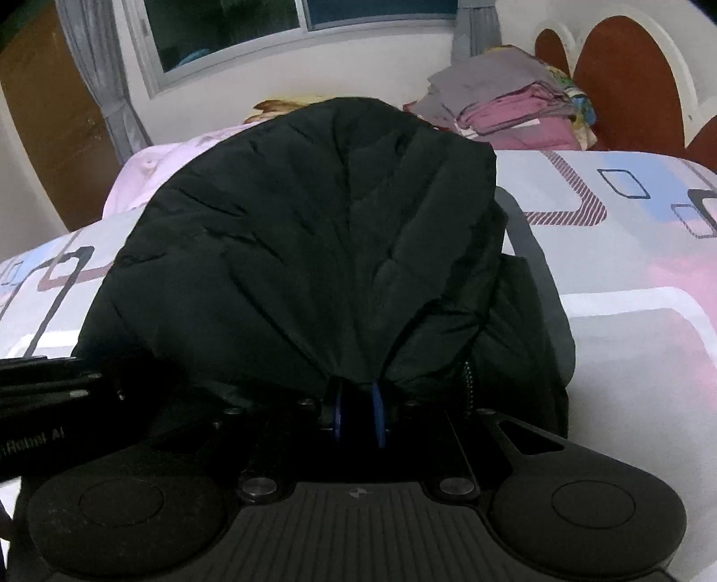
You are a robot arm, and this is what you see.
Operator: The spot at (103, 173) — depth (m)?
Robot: around 1.386 m
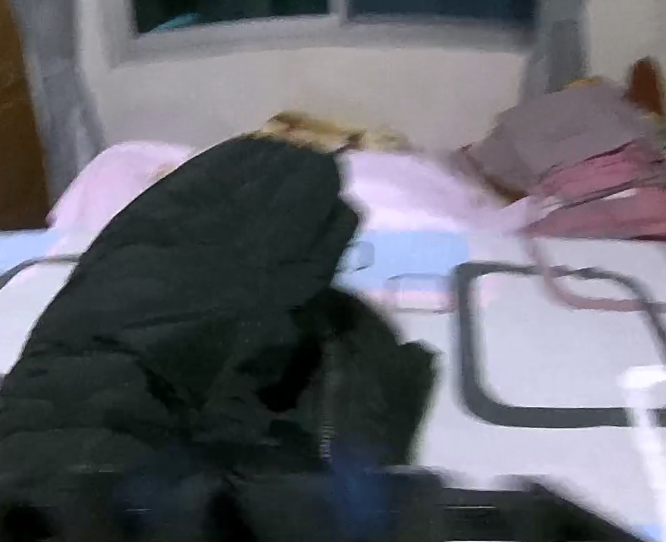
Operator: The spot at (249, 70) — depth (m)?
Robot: around 1.803 m
